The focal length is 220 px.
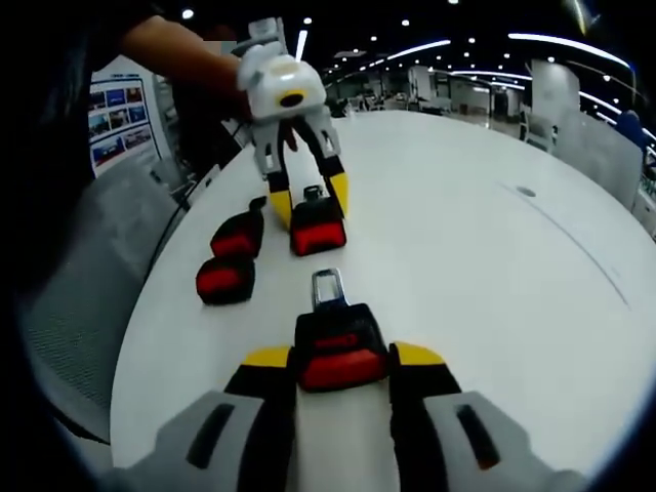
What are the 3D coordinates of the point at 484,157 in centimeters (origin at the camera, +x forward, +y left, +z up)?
(39.6, -36.1, 23.0)

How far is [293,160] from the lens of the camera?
0.49 m

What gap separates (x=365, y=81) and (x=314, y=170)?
6.32m

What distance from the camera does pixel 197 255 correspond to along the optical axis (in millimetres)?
239

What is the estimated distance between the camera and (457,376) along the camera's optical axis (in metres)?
0.10

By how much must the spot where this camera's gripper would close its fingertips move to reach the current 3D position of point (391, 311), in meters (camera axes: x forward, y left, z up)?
(0.023, -0.036, 0.020)

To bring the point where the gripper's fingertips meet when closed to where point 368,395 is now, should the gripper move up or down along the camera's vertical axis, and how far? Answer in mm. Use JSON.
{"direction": "down", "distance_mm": 21}

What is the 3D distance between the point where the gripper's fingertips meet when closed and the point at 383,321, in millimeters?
37

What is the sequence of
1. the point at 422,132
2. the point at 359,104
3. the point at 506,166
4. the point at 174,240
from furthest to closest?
the point at 359,104, the point at 422,132, the point at 506,166, the point at 174,240

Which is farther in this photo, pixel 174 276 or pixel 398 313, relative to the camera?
pixel 174 276

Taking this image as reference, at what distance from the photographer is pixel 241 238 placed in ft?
0.65

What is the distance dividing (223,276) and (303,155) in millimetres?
438

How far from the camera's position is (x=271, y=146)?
0.21m

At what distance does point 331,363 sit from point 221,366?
0.293 ft

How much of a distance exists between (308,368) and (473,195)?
30.2 centimetres

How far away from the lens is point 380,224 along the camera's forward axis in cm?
23.0

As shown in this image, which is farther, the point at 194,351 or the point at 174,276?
the point at 174,276

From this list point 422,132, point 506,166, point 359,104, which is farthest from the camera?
point 359,104

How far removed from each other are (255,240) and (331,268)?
8.4 cm

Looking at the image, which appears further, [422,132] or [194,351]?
[422,132]

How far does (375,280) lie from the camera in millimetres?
173

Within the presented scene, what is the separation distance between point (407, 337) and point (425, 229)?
0.13 m

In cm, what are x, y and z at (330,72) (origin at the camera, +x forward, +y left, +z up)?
(464.0, 12.5, 517.1)

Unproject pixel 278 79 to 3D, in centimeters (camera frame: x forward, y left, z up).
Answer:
(14.0, 4.9, 15.1)

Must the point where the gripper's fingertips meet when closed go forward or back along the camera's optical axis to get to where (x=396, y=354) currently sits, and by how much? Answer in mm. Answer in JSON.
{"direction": "back", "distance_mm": 33}

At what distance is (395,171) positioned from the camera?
1.136ft

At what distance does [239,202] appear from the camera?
0.34 m
